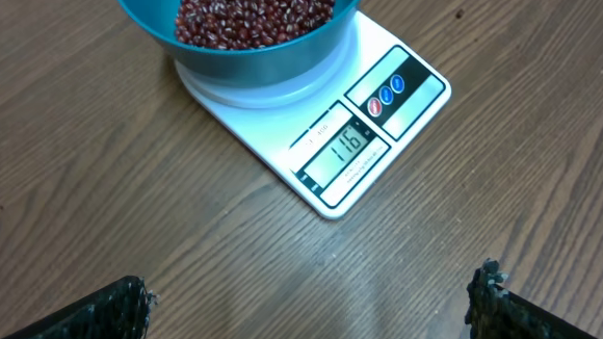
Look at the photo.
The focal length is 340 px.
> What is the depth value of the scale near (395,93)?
0.268 m or so.
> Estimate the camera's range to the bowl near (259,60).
Its depth is about 0.193 m.
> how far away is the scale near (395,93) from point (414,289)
Just about 0.150 m.
